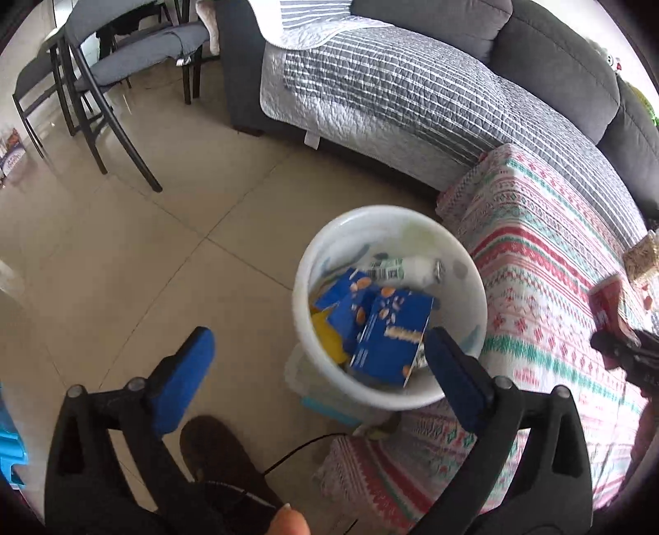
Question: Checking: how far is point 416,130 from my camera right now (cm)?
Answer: Around 45.6 cm

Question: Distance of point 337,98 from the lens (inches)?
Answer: Around 19.3 in

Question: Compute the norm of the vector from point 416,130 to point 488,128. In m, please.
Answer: Around 0.157 m

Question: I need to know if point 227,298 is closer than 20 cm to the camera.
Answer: Nope

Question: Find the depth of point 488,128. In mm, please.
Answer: Around 357 mm

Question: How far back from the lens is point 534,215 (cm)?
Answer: Around 24.9 cm

